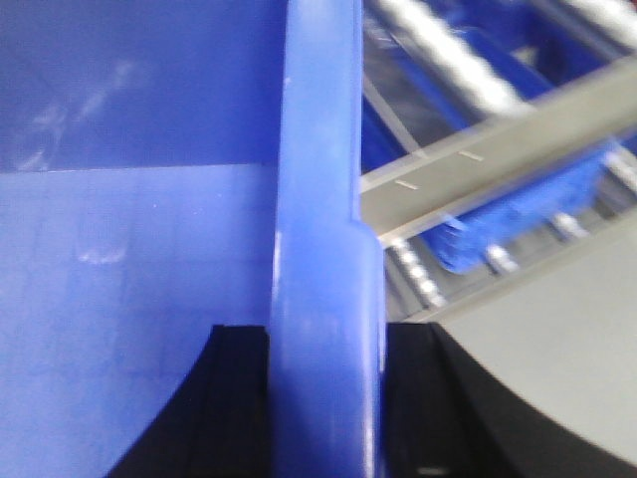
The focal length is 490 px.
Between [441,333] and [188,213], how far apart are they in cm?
22.0

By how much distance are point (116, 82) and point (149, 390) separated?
0.159 m

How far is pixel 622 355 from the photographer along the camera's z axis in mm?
1020

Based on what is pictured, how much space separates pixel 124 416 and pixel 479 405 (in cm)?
23.0

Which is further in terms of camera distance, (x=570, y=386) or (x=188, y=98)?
(x=570, y=386)

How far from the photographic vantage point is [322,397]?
0.092 m

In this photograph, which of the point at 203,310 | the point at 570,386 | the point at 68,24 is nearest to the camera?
the point at 68,24

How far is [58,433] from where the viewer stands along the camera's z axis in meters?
0.254

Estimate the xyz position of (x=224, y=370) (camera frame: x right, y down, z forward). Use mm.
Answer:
(-17, 28, 92)

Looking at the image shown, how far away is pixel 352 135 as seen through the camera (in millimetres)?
113

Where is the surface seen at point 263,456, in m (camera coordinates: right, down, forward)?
(-0.008, 0.035, 0.075)

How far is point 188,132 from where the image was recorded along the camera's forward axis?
27.8cm

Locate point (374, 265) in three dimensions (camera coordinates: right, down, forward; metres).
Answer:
(0.012, 0.009, 0.101)

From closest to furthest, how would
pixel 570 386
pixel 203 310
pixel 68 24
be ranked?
pixel 68 24
pixel 203 310
pixel 570 386

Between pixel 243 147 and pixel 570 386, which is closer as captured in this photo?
pixel 243 147

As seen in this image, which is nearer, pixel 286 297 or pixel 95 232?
pixel 286 297

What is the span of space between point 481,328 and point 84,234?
0.931 m

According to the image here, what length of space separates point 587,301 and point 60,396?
1086 mm

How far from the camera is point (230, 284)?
284 mm

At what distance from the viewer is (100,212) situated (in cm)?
30.2

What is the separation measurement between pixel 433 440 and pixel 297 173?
0.060 meters

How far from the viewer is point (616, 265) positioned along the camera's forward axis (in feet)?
3.568

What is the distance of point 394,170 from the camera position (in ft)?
1.103
